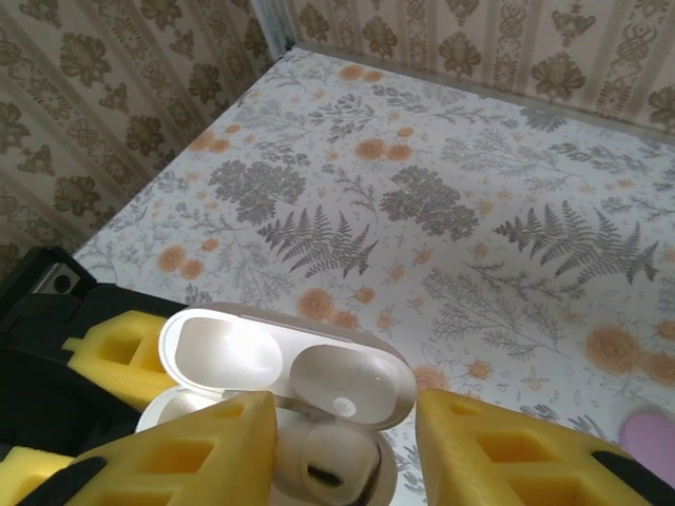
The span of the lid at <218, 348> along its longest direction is 5.9 cm.
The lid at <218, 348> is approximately 1.8 cm in width.
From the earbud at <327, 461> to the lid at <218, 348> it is 3.5 cm.
